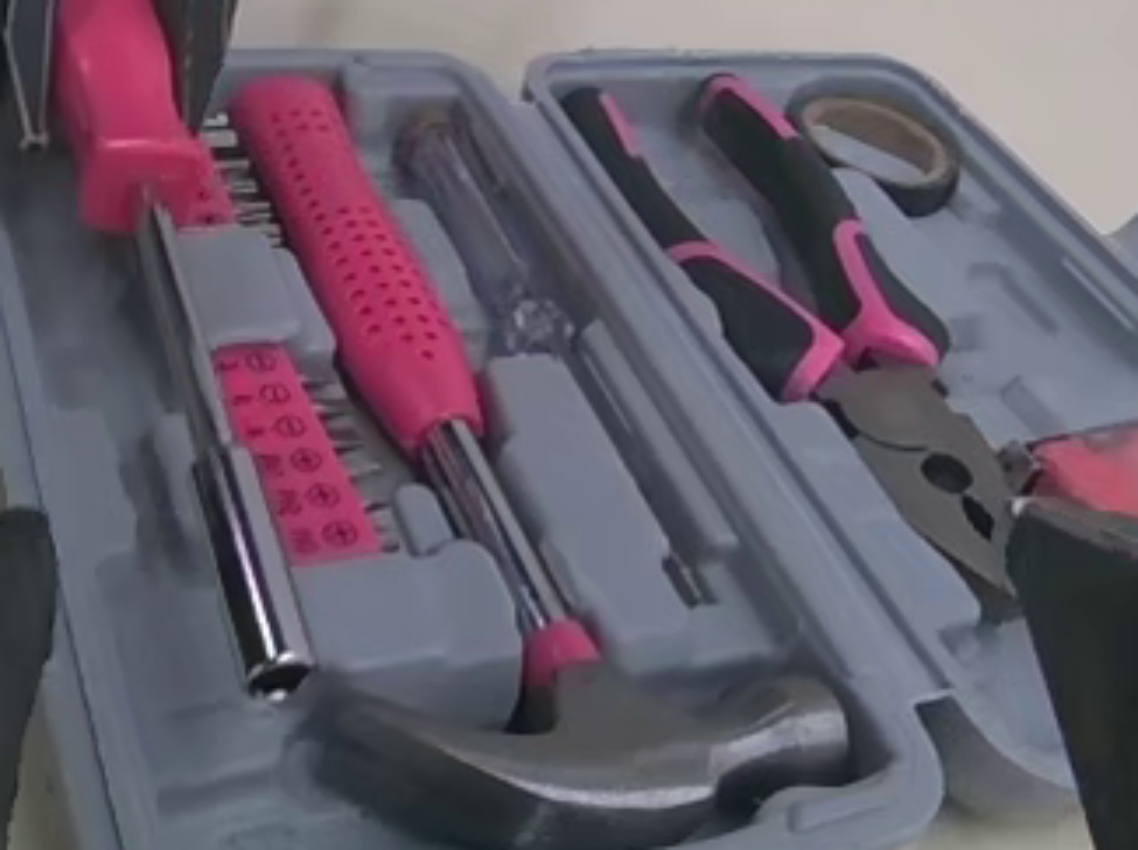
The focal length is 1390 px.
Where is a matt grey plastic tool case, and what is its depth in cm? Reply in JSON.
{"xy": [709, 519], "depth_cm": 21.7}
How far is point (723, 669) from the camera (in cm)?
20.2
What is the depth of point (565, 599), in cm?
20.3
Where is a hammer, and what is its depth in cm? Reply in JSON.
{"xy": [600, 767], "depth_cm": 17.8}
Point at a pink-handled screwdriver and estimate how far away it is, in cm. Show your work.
Position in the image: (407, 362)
Edges: (376, 415), (469, 368)
Size in the image = sqrt((469 - 376)^2 + (415 - 368)^2) = 104 px
Real size ≈ 1.8 cm
Distance = focal length * real size / size in the image = 1390 * 1.8 / 104 = 24.1 cm
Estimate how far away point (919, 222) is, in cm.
31.5
